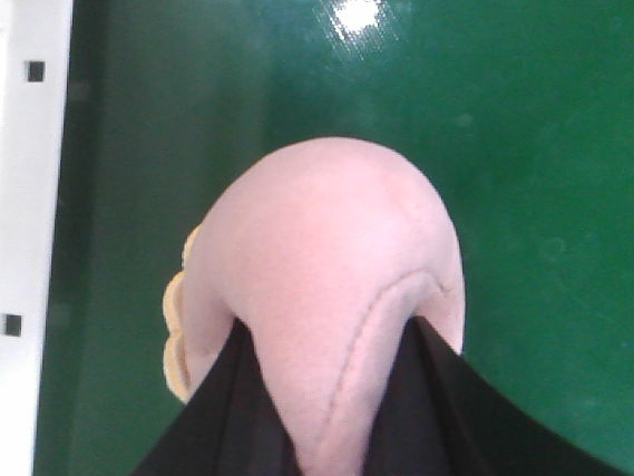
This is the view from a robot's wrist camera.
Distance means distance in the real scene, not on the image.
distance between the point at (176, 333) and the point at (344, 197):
71 mm.
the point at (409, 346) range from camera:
100 mm.
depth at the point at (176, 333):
148 mm.
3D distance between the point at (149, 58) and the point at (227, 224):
95 mm.
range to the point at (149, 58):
178 mm.
